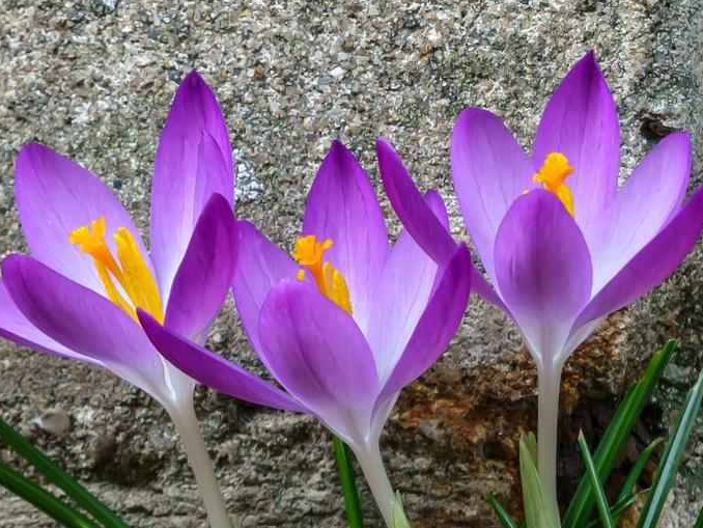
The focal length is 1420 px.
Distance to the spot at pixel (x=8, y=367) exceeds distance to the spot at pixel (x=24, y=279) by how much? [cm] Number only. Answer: 7.2
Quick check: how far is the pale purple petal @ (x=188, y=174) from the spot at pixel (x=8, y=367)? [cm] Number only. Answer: 6.9
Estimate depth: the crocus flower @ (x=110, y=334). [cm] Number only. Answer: 22.5
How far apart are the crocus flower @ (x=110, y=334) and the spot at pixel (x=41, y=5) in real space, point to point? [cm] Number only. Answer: 10.2
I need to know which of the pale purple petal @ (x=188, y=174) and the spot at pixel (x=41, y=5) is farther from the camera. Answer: spot at pixel (x=41, y=5)
